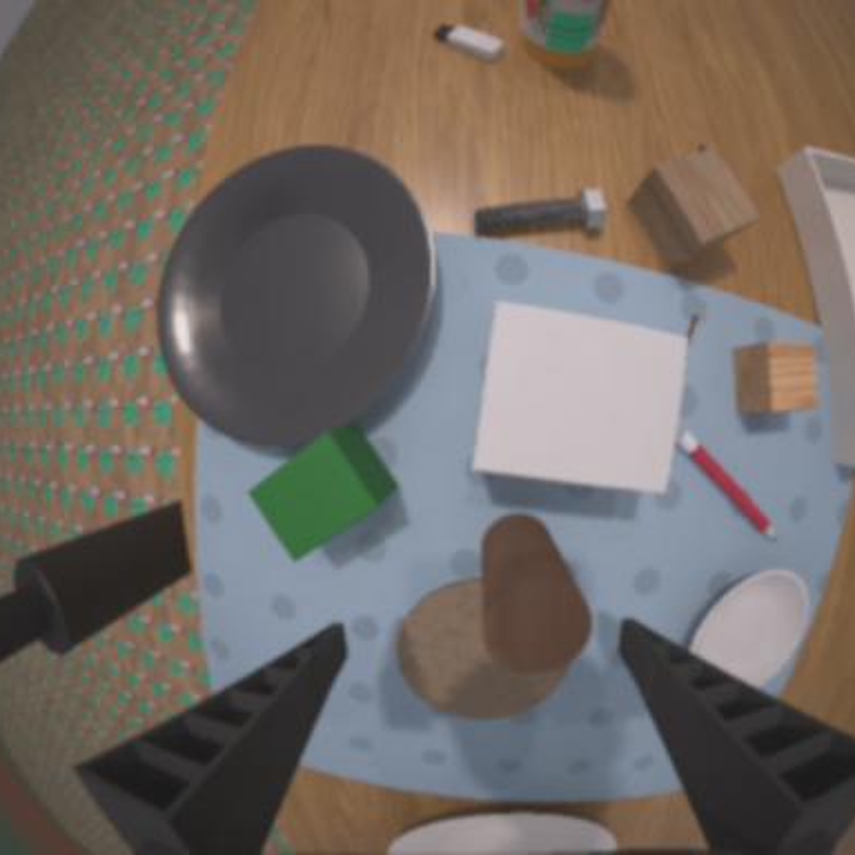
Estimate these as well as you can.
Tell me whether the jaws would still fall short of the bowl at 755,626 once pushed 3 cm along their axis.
yes
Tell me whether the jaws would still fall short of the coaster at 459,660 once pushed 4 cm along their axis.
yes
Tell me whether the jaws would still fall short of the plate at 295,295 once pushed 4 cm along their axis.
yes
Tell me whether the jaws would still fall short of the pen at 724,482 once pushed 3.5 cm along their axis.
yes
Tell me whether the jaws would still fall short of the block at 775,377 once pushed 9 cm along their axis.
no
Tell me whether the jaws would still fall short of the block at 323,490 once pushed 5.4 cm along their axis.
no
